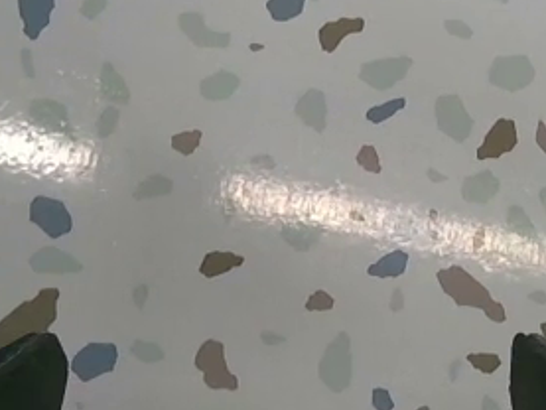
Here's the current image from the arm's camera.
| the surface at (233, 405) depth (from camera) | 268 mm |
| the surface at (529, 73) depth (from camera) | 296 mm |
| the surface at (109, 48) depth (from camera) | 276 mm |
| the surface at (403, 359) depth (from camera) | 277 mm |
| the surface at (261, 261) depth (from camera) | 275 mm |
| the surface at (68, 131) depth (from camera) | 271 mm |
